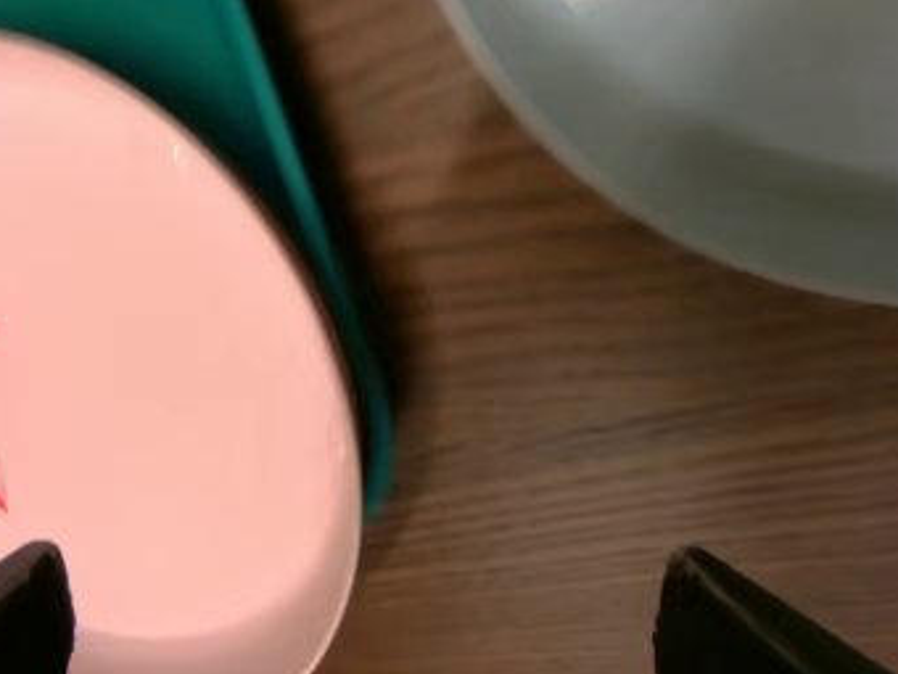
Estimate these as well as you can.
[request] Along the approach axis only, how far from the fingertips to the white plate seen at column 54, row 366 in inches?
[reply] Estimated 5.0 inches.
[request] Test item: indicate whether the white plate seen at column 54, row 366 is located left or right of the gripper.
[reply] Should be left.
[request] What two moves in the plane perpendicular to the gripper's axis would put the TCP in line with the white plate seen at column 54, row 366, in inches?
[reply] You'd move 3.3 inches to the left and 1.8 inches down.
